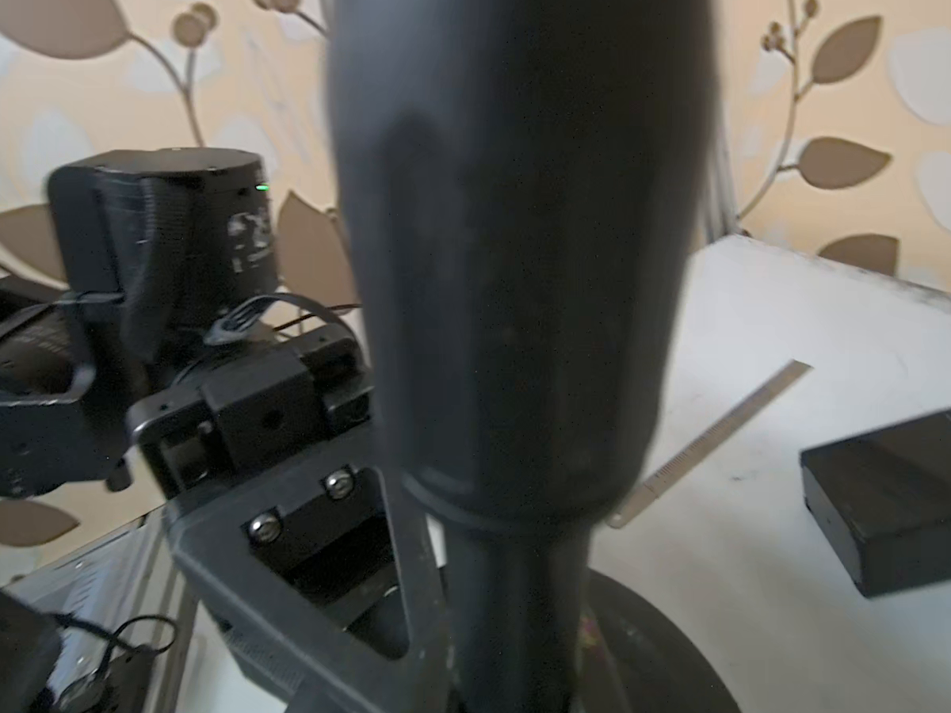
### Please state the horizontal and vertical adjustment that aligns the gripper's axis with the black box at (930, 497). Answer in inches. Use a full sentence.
The sideways and vertical offset from the gripper's axis to the black box at (930, 497) is 8.7 inches right and 4.2 inches down.

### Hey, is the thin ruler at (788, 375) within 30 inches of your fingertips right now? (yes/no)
Yes

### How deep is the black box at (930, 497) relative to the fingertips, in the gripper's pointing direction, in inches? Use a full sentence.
The forward distance from the fingertips along the approach axis to the black box at (930, 497) is 6.0 inches.

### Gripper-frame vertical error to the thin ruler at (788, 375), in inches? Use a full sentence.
The TCP, moving up or down in the end effector's frame to center on the thin ruler at (788, 375), needs to go 5.5 inches down.

